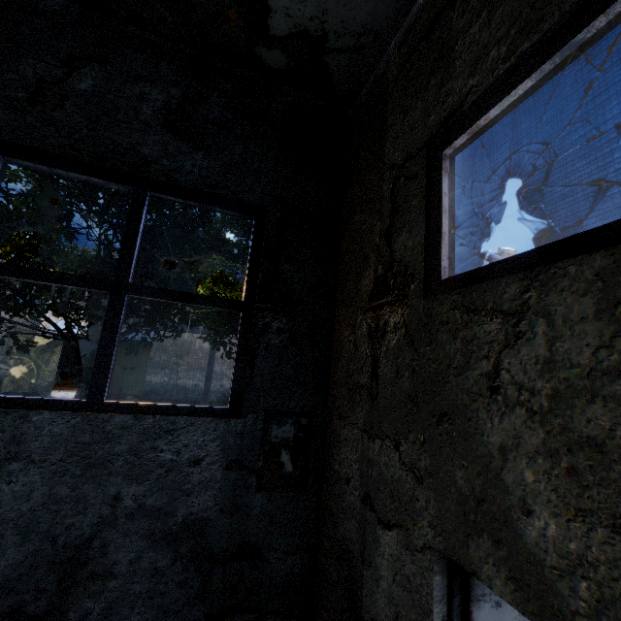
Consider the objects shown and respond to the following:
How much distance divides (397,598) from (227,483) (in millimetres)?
1813

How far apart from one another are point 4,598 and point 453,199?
4816 millimetres

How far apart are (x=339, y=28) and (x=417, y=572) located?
5.02m

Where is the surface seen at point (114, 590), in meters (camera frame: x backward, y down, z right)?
(-2.76, 2.49, -1.75)

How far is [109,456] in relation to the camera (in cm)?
290

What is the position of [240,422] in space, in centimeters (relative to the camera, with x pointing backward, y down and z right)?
(-333, 120, -75)

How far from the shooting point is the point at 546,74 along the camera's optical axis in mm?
1775

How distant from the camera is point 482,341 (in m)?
1.78

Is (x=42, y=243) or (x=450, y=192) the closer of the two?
(x=450, y=192)

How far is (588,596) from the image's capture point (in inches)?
46.1

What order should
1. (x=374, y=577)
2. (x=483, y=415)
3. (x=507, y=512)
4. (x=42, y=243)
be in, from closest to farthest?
(x=507, y=512), (x=483, y=415), (x=374, y=577), (x=42, y=243)

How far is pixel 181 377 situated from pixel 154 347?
3053 millimetres

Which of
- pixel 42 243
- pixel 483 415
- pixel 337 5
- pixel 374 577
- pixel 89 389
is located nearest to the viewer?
pixel 483 415

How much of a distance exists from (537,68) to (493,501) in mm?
2377

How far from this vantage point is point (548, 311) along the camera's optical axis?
146cm

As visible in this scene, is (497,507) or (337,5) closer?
(497,507)

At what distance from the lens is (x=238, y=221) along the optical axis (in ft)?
30.8

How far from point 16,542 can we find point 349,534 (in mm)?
2831

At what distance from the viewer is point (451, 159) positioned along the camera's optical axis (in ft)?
8.08

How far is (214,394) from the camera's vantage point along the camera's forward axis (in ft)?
80.1

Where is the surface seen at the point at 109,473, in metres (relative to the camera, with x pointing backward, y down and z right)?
(-2.88, 1.51, -1.87)

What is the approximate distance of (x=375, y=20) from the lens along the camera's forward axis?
3.33 meters

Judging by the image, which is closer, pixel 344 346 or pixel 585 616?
pixel 585 616
